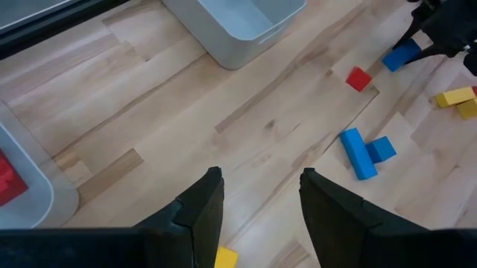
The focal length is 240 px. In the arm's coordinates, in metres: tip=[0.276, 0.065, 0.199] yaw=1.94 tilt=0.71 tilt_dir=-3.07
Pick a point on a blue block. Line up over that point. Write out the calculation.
Blue block: at (352, 140)
Spot straight below the gripper: (208, 203)
Offset right in the picture ≈ 0.206 m
Offset up in the picture ≈ 0.091 m
Picture right, in the arm's axes = (cos(yaw), sin(yaw)) = (cos(1.94), sin(1.94)) = (-0.361, 0.933)
Picture up, in the arm's axes = (-sin(yaw), cos(yaw)) = (-0.933, -0.361)
Move = offset right × picture right + offset up × picture up = 0.206 × (-0.361, 0.933) + 0.091 × (-0.933, -0.361) = (-0.159, 0.159) m
Goal = tip + move = (0.276, 0.065) + (-0.159, 0.159) = (0.117, 0.224) m
Length of the move = √((-0.159)² + 0.159²) = 0.225 m
Lined up already (within 0.02 m)? 0.225 ≥ 0.02, so no
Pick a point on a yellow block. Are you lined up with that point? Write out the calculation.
Yellow block: at (227, 256)
Spot straight below the gripper: (208, 203)
Offset right in the picture ≈ 0.022 m
Offset up in the picture ≈ -0.059 m
Picture right, in the arm's axes = (cos(yaw), sin(yaw)) = (cos(1.94), sin(1.94)) = (-0.361, 0.933)
Picture up, in the arm's axes = (-sin(yaw), cos(yaw)) = (-0.933, -0.361)
Move = offset right × picture right + offset up × picture up = 0.022 × (-0.361, 0.933) + (-0.059) × (-0.933, -0.361) = (0.047, 0.042) m
Goal = tip + move = (0.276, 0.065) + (0.047, 0.042) = (0.323, 0.107) m
Length of the move = √(0.047² + 0.042²) = 0.063 m
Lined up (within 0.02 m)? 0.063 ≥ 0.02, so no
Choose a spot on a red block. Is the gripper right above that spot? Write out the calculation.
Red block: at (358, 80)
Spot straight below the gripper: (208, 203)
Offset right in the picture ≈ 0.242 m
Offset up in the picture ≈ 0.201 m
Picture right, in the arm's axes = (cos(yaw), sin(yaw)) = (cos(1.94), sin(1.94)) = (-0.361, 0.933)
Picture up, in the arm's axes = (-sin(yaw), cos(yaw)) = (-0.933, -0.361)
Move = offset right × picture right + offset up × picture up = 0.242 × (-0.361, 0.933) + 0.201 × (-0.933, -0.361) = (-0.275, 0.153) m
Goal = tip + move = (0.276, 0.065) + (-0.275, 0.153) = (0.001, 0.218) m
Length of the move = √((-0.275)² + 0.153²) = 0.315 m
Lined up (within 0.02 m)? 0.315 ≥ 0.02, so no
